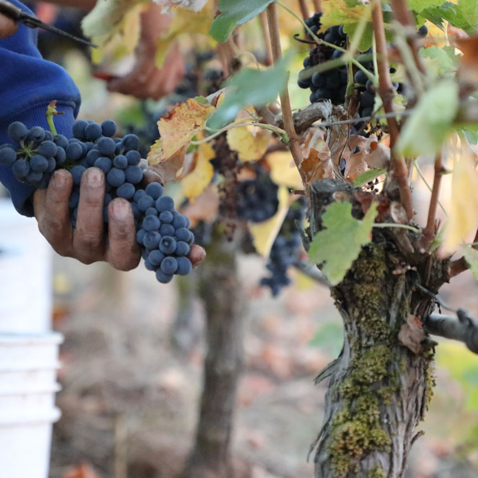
Q1. Check: the spot at pixel x=380, y=383 nearer than 1 m to camera? Return a boolean.
A1. True

Q2. What depth does the camera see the blue grape bunch seen at x=120, y=183 at?
A2. About 0.63 m

Q3. Is it more than 1 m from the camera to the pruning shears seen at x=27, y=18? Return a boolean.
A3. False

Q4. how far away is the spot at pixel x=36, y=161 from the camera in this shot
A4. About 0.62 m

Q5. Depth reading at the spot at pixel x=166, y=90?
A5. About 1.01 m

Q6. Can you tell how far the spot at pixel x=335, y=136 is from the camera?
A6. About 0.65 m

Q7. Checking: how far is the pruning shears seen at x=27, y=18 from the blue grape bunch seen at x=120, y=183?
A7. About 0.21 m

